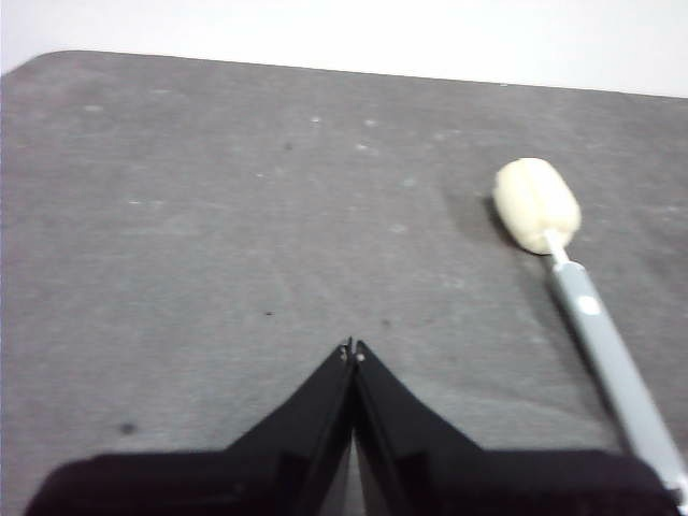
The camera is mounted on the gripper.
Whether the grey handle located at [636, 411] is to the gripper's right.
Yes
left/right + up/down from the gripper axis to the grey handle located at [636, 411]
Right: 14.4 centimeters, down: 8.7 centimeters
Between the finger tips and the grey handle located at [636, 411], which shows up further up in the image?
The finger tips
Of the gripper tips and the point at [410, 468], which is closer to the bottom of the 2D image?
The point at [410, 468]
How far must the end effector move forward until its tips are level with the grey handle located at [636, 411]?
9.0 centimeters
